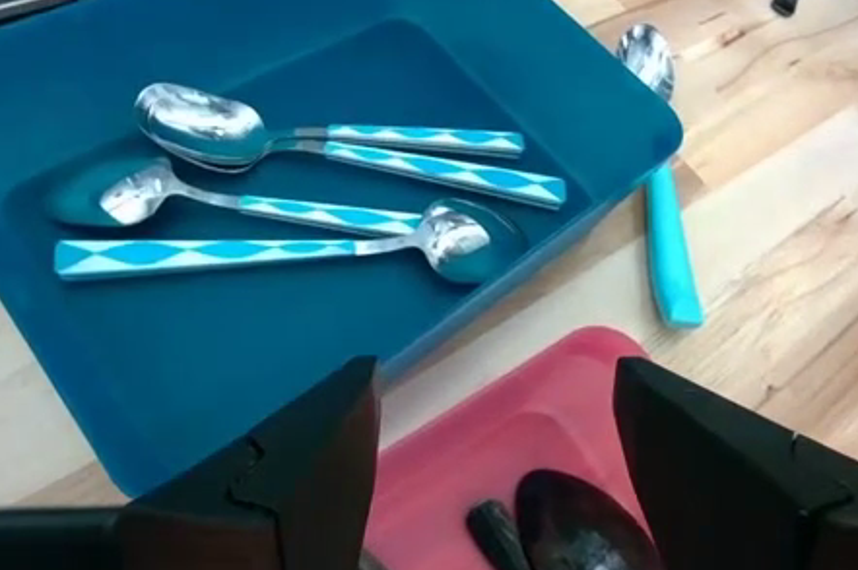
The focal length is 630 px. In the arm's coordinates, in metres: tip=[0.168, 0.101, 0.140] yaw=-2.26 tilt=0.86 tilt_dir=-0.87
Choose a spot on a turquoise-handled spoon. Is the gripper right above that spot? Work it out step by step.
Turquoise-handled spoon: at (470, 243)
Where the gripper would land: (388, 510)
Offset right in the picture ≈ 0.032 m
Offset up in the picture ≈ 0.116 m
Picture right, in the arm's axes = (cos(yaw), sin(yaw)) = (cos(-2.26), sin(-2.26)) = (-0.636, -0.772)
Picture up, in the arm's axes = (-sin(yaw), cos(yaw)) = (0.772, -0.636)
Move = offset right · picture right + offset up · picture up = 0.032 · (-0.636, -0.772) + 0.116 · (0.772, -0.636) = (0.069, -0.098) m
Target = tip + move = (0.168, 0.101) + (0.069, -0.098) = (0.237, 0.003) m
Length of the move = √(0.069² + (-0.098)²) = 0.120 m
Lined up (within 0.02 m)? 0.120 ≥ 0.02, so no
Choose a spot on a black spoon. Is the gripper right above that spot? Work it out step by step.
Black spoon: at (593, 551)
Where the gripper would land: (388, 510)
Offset right in the picture ≈ 0.076 m
Offset up in the picture ≈ -0.015 m
Picture right, in the arm's axes = (cos(yaw), sin(yaw)) = (cos(-2.26), sin(-2.26)) = (-0.636, -0.772)
Picture up, in the arm's axes = (-sin(yaw), cos(yaw)) = (0.772, -0.636)
Move = offset right · picture right + offset up · picture up = 0.076 · (-0.636, -0.772) + (-0.015) · (0.772, -0.636) = (-0.060, -0.049) m
Target = tip + move = (0.168, 0.101) + (-0.060, -0.049) = (0.108, 0.052) m
Length of the move = √((-0.060)² + (-0.049)²) = 0.077 m
Lined up (within 0.02 m)? 0.077 ≥ 0.02, so no
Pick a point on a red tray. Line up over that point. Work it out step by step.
Red tray: at (536, 423)
Where the gripper would land: (388, 510)
Offset right in the picture ≈ 0.062 m
Offset up in the picture ≈ 0.037 m
Picture right, in the arm's axes = (cos(yaw), sin(yaw)) = (cos(-2.26), sin(-2.26)) = (-0.636, -0.772)
Picture up, in the arm's axes = (-sin(yaw), cos(yaw)) = (0.772, -0.636)
Move = offset right · picture right + offset up · picture up = 0.062 · (-0.636, -0.772) + 0.037 · (0.772, -0.636) = (-0.011, -0.071) m
Target = tip + move = (0.168, 0.101) + (-0.011, -0.071) = (0.157, 0.030) m
Length of the move = √((-0.011)² + (-0.071)²) = 0.072 m
Lined up before moving (within 0.02 m)? 0.072 ≥ 0.02, so no
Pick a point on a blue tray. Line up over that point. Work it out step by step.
Blue tray: at (363, 20)
Where the gripper would land: (388, 510)
Offset right in the picture ≈ -0.026 m
Offset up in the picture ≈ 0.255 m
Picture right, in the arm's axes = (cos(yaw), sin(yaw)) = (cos(-2.26), sin(-2.26)) = (-0.636, -0.772)
Picture up, in the arm's axes = (-sin(yaw), cos(yaw)) = (0.772, -0.636)
Move = offset right · picture right + offset up · picture up = -0.026 · (-0.636, -0.772) + 0.255 · (0.772, -0.636) = (0.213, -0.142) m
Target = tip + move = (0.168, 0.101) + (0.213, -0.142) = (0.381, -0.041) m
Length of the move = √(0.213² + (-0.142)²) = 0.256 m
Lined up before moving (within 0.02 m)? 0.256 ≥ 0.02, so no
